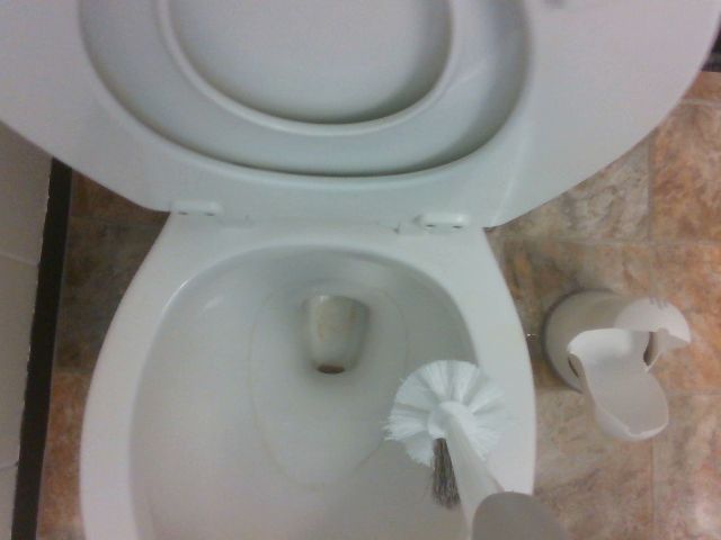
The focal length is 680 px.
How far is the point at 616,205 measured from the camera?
0.925 metres

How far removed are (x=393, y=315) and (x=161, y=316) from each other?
0.255 metres

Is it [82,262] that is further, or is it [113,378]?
[82,262]

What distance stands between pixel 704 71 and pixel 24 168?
903 mm

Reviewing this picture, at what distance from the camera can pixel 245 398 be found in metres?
0.710

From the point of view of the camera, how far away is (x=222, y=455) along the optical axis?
66.4 centimetres

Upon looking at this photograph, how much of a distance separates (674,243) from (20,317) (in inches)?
33.50

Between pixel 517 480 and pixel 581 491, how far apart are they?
41.8cm

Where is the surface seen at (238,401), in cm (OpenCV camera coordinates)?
(-12.7, 14.0, 70.3)

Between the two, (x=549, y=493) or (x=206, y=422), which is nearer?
(x=206, y=422)

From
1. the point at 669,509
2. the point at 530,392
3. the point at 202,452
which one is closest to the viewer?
the point at 530,392

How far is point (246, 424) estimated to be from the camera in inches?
27.52

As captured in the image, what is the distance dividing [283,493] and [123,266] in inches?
17.53

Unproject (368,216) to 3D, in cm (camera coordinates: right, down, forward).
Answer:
(0.6, -3.8, 53.7)

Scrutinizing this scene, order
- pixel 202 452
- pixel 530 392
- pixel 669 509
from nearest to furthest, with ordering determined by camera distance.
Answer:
1. pixel 530 392
2. pixel 202 452
3. pixel 669 509

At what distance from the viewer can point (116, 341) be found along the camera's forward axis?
0.559m

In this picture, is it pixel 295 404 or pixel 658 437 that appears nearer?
pixel 295 404

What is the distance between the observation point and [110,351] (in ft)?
1.831

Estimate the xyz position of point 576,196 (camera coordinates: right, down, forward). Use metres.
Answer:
(0.289, -0.093, 0.927)

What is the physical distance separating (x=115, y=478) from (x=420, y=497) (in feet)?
0.849

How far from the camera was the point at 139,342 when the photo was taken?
566 mm

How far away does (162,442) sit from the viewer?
0.606 meters

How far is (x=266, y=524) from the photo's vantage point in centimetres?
64.3
